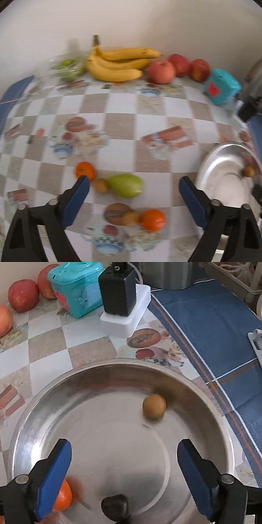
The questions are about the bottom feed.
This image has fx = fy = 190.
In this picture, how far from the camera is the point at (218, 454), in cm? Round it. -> The depth is 17 centimetres.
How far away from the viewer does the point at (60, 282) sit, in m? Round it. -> I'd estimate 0.24 metres.
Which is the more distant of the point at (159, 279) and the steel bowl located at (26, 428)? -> The point at (159, 279) is farther.
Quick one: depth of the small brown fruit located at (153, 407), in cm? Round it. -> It's roughly 20 centimetres from the lens.
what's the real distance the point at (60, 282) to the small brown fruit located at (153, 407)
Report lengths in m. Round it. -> roughly 0.23 metres
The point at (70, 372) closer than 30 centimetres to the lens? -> yes
